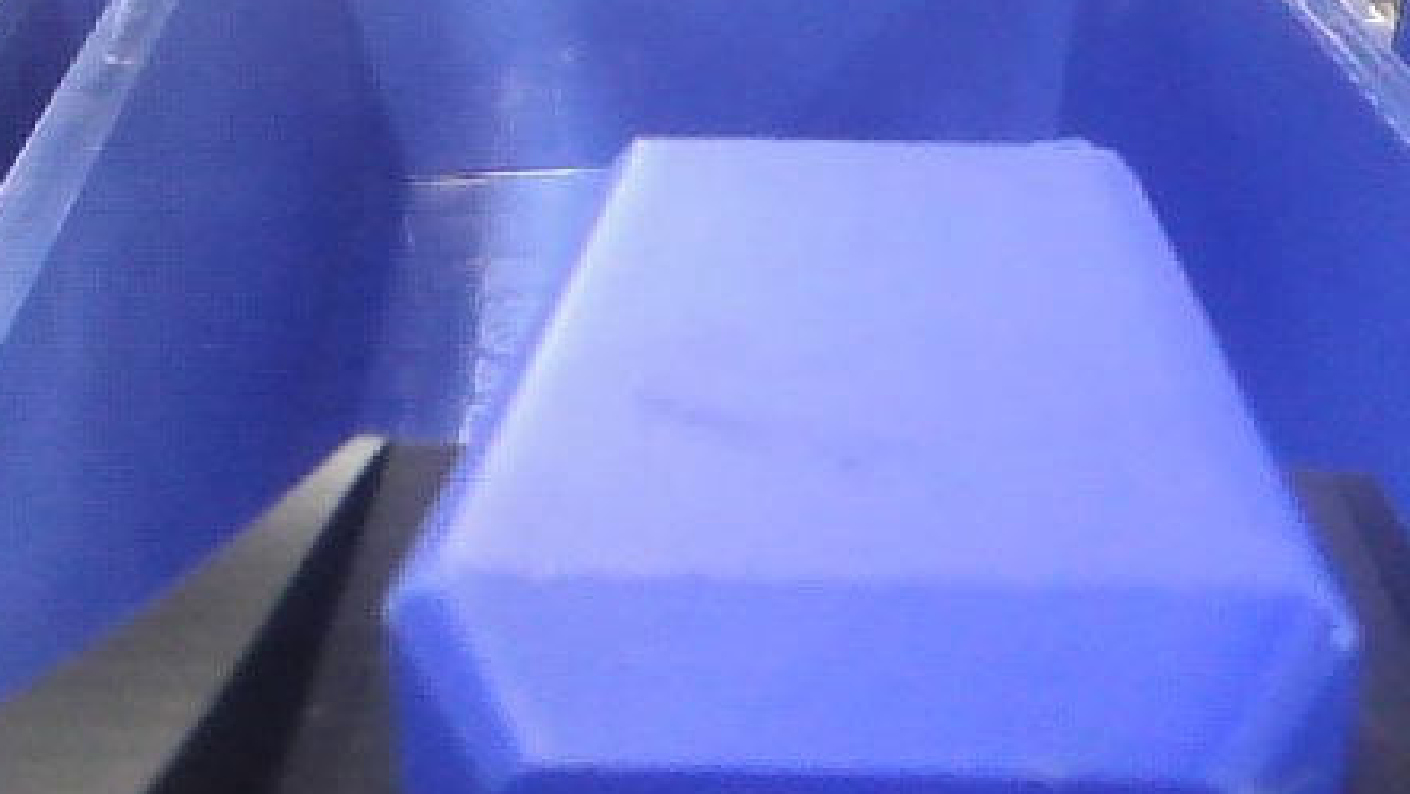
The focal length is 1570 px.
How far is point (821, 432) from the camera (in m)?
0.080
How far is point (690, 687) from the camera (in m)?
0.065
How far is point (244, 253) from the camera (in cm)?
47.0
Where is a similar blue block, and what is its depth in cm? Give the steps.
Location: (866, 597)
Opposite edges: (393, 599), (1338, 599)
Size in the image = 1338 - 393 = 945 px
Physical size ≈ 4.1 cm
Depth = focal length · physical size / size in the image = 1570 · 4.1 / 945 = 6.8 cm
